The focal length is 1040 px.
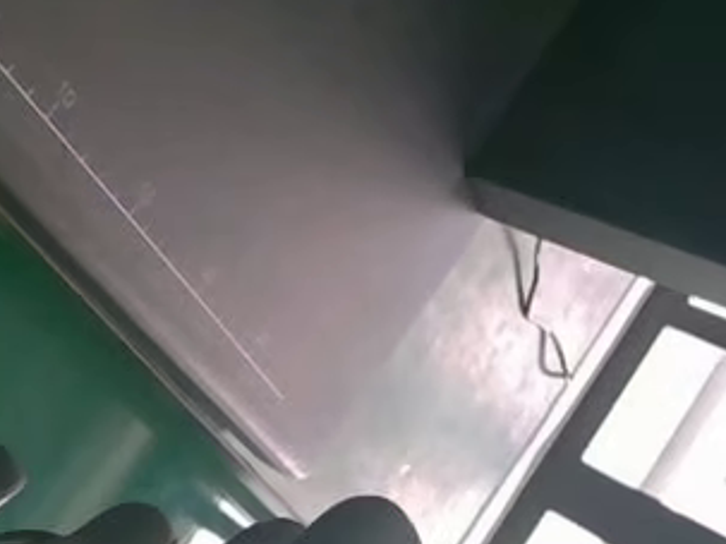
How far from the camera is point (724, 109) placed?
0.364m

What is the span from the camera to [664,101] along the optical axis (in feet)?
1.210

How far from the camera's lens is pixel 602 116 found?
372 millimetres

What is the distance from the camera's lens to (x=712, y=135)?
361 millimetres
